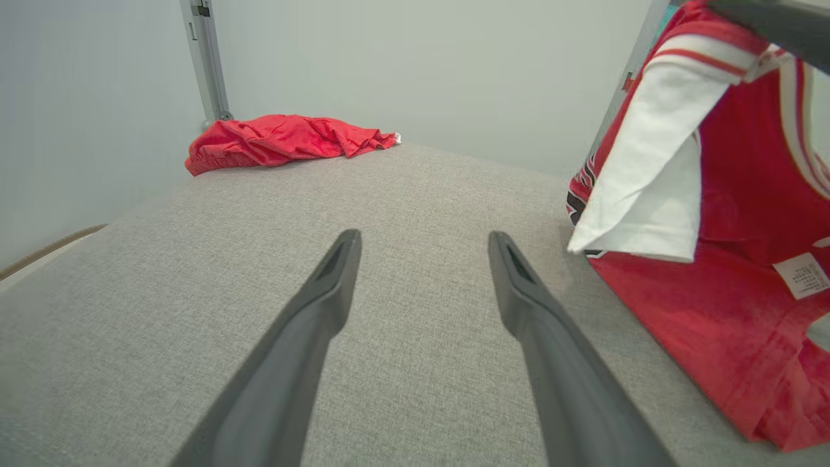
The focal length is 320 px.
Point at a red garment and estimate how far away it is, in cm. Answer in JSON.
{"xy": [722, 313], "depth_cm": 21.7}
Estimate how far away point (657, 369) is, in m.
0.21
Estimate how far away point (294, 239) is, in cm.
28.1
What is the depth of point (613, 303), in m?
0.25
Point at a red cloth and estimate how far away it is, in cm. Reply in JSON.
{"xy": [269, 140], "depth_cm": 36.5}
